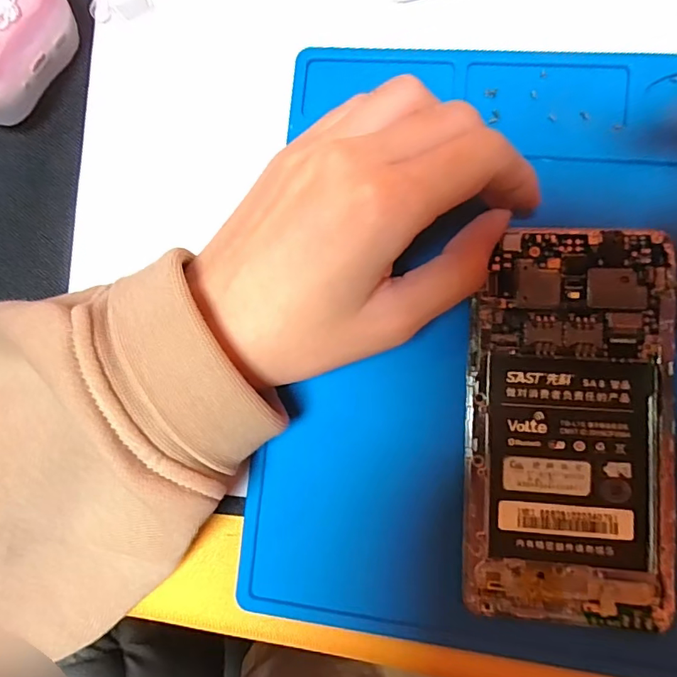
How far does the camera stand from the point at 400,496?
20.1cm

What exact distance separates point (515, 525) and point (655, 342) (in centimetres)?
8.2

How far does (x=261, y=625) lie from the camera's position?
7.67 inches

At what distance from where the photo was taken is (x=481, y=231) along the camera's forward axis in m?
0.170

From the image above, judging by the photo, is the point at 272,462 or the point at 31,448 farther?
the point at 272,462

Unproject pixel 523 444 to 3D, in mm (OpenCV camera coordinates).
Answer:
(68, 39, 189)

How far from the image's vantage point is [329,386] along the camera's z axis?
0.651ft

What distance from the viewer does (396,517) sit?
200 mm

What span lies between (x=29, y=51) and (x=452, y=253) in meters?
0.186

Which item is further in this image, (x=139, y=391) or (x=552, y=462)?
(x=552, y=462)

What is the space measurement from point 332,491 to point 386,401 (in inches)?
1.68

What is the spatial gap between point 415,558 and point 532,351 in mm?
92

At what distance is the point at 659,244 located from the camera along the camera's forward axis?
0.630 feet

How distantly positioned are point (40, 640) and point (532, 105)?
0.933 feet

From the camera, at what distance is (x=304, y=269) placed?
5.74 inches

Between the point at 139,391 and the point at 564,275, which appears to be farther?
the point at 564,275

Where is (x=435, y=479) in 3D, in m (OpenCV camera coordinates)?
(0.038, 0.056, 0.199)

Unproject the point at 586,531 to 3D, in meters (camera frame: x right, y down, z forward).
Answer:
(0.088, 0.069, 0.185)

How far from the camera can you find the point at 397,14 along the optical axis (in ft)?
0.682

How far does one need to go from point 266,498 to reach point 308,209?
0.116m

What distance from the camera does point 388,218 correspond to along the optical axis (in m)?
0.137
